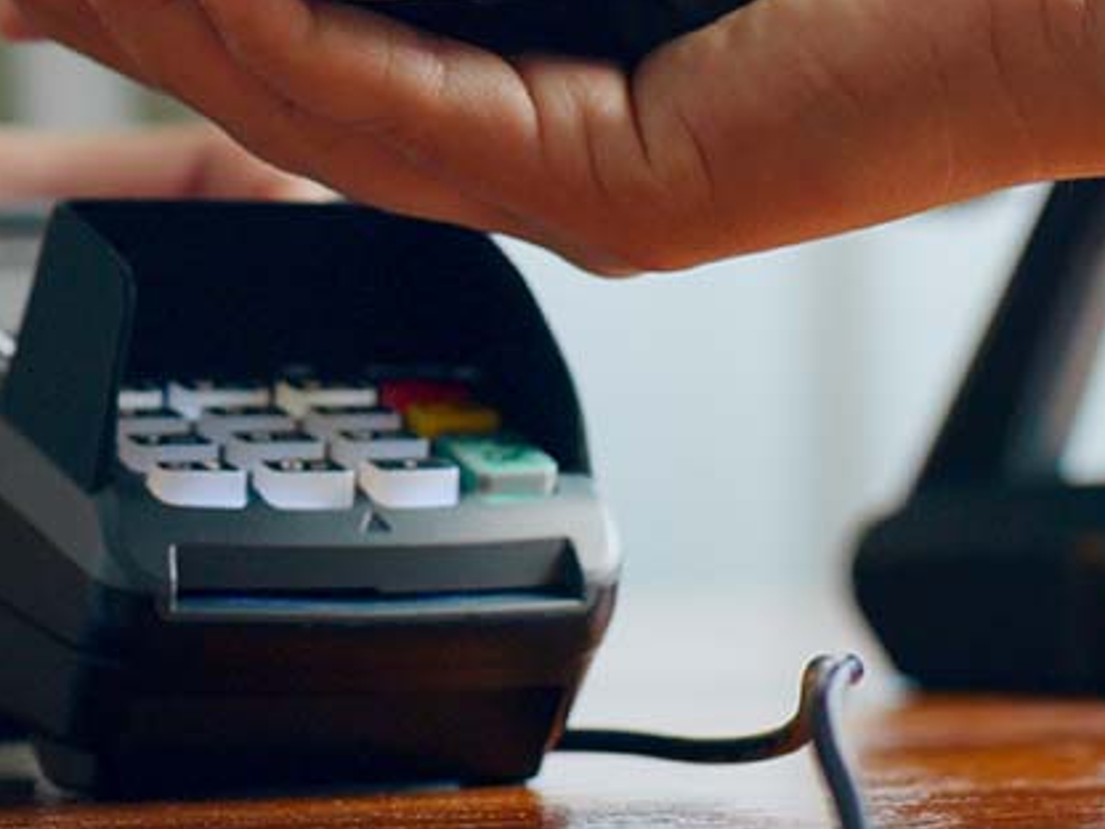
the card reader keypad distance to camera (centimeters) = 61.1
lens-to-payment terminal distance (centimeters) = 59.1
depth to the point at (681, 128) (centimeters) = 59.3
the point at (426, 527)/the point at (1021, 575) farther from lens = point at (1021, 575)
est. distance the card reader keypad located at (322, 442) to the payment terminal located at (171, 498) (centimeters) = 2.8
lens-to-point at (346, 115) distance (centimeters) = 58.7
